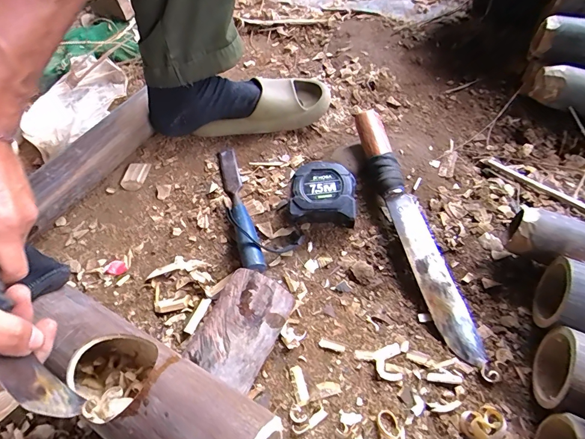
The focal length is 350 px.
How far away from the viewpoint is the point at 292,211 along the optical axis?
0.43 m

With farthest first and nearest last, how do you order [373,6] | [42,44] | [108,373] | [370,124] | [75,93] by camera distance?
1. [373,6]
2. [75,93]
3. [370,124]
4. [108,373]
5. [42,44]

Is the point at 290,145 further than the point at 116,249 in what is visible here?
Yes

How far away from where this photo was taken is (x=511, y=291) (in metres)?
0.39

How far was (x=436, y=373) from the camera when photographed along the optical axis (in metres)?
0.34

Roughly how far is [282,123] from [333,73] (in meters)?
0.18

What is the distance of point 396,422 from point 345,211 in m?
0.22

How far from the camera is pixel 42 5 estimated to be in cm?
25.4

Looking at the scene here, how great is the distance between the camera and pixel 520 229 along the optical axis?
0.36 meters

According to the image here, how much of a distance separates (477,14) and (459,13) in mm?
35

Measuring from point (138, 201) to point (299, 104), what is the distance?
28.2 cm

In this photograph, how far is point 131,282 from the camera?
1.411ft

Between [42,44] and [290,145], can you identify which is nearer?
[42,44]

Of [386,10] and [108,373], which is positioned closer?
[108,373]

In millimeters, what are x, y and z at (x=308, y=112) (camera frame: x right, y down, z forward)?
(25, -167, 536)

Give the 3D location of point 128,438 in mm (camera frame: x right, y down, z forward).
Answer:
(-111, 148, 237)

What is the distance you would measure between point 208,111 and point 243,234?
0.22 metres

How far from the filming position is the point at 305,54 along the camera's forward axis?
690mm

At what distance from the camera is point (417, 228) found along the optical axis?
42.2 centimetres

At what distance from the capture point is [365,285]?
0.41 metres

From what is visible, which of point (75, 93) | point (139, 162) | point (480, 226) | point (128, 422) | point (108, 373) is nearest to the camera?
point (128, 422)

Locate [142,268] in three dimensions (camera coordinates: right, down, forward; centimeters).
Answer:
(-19.0, 6.2, 44.0)

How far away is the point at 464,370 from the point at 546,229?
0.17 meters
